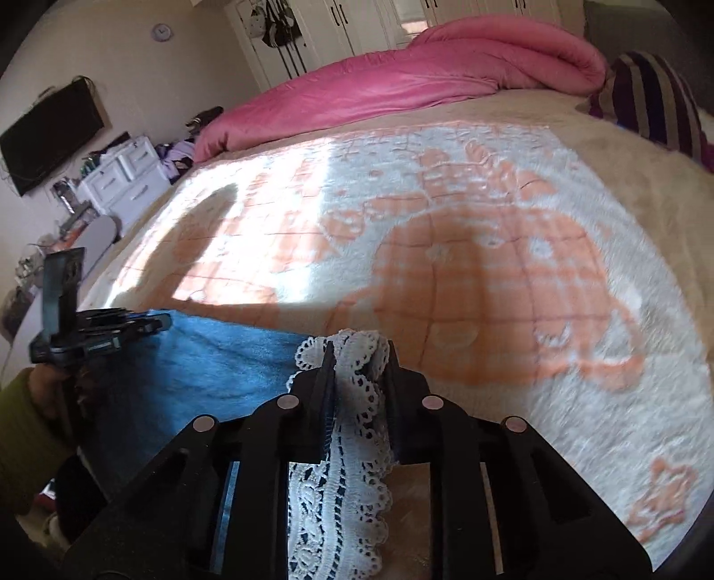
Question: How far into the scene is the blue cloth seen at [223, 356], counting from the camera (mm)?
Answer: 201

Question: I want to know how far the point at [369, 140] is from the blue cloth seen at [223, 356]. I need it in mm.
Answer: 453

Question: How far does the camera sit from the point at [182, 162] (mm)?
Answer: 1442

